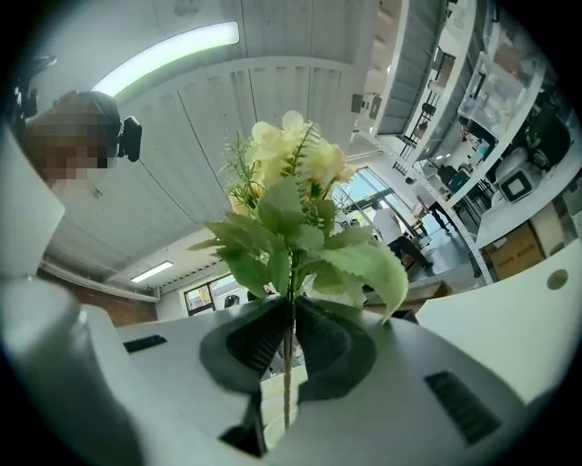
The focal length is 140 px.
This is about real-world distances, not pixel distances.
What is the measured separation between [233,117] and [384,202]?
5.67 m

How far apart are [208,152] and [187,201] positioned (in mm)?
831

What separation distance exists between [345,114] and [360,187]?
4.16m

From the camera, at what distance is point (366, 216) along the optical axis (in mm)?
4502

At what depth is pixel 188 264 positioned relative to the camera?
314.2 cm

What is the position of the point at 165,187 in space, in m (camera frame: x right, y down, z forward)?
(-1.673, -0.585, 1.413)

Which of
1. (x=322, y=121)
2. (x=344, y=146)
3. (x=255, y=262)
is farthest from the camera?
(x=344, y=146)

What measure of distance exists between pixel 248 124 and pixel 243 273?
187.4cm

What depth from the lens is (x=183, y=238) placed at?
2.07 meters

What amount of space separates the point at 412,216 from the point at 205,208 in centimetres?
647.4

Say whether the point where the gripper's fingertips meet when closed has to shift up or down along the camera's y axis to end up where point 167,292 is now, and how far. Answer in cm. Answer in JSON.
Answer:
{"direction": "down", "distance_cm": 193.1}

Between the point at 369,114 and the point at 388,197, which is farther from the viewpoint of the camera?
the point at 388,197

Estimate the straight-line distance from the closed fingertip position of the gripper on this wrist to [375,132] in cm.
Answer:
145.9

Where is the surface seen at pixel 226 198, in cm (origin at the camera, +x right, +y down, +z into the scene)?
(-104.0, -53.8, 210.5)

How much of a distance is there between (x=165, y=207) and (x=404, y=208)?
7122 millimetres

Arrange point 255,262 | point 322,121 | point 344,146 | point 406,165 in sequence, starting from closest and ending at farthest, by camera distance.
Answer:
point 255,262
point 406,165
point 322,121
point 344,146

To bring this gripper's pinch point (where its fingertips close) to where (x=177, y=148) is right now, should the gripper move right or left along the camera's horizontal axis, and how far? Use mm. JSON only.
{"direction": "left", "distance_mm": 1284}

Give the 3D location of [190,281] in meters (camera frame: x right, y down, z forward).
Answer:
(-3.011, 1.509, 3.484)

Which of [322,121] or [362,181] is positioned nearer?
[322,121]

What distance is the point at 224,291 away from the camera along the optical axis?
11.995 feet

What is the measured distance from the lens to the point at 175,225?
1.95 meters

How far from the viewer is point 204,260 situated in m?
3.35

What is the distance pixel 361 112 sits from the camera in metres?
1.09

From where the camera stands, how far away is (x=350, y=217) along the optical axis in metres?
4.54

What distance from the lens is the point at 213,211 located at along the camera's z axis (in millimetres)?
2167

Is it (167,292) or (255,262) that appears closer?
(255,262)

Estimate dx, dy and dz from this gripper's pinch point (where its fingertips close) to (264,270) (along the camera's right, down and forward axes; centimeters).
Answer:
(-1.5, -2.0, 0.5)
